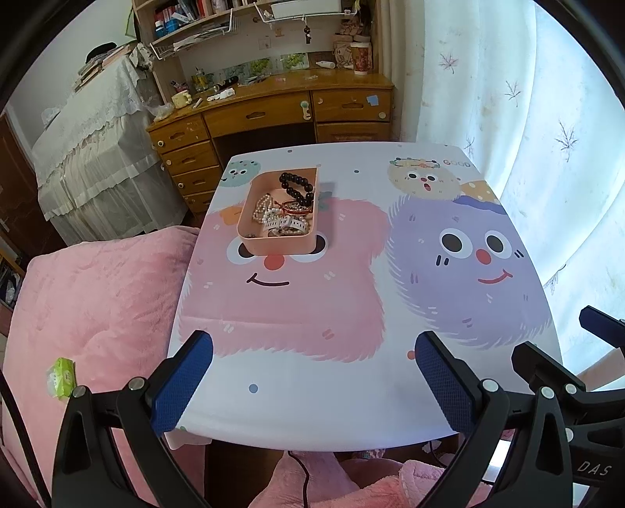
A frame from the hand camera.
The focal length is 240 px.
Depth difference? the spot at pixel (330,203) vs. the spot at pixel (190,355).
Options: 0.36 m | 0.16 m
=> 0.36 m
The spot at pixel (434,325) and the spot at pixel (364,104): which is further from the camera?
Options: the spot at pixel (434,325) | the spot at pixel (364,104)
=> the spot at pixel (364,104)
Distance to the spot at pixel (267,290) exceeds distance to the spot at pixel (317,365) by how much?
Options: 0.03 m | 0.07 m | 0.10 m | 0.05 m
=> 0.07 m
